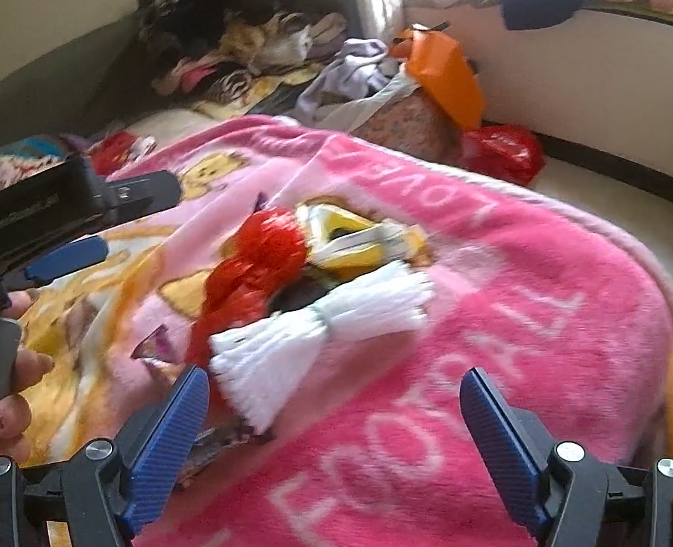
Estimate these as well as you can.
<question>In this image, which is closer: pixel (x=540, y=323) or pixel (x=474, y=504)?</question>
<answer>pixel (x=474, y=504)</answer>
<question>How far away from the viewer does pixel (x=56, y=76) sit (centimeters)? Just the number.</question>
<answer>143.9</answer>
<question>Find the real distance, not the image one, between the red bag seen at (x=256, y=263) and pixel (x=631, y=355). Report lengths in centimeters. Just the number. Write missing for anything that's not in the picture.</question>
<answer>26.0</answer>
